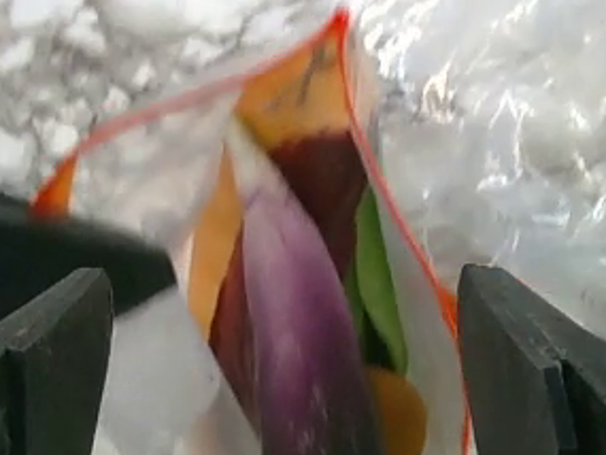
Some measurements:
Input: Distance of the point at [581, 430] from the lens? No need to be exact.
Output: 9 centimetres
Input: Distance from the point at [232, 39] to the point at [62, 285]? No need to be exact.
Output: 38 centimetres
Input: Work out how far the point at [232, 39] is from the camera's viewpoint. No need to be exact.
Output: 50 centimetres
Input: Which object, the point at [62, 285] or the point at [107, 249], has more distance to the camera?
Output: The point at [107, 249]
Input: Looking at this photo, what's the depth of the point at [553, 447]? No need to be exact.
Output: 9 centimetres
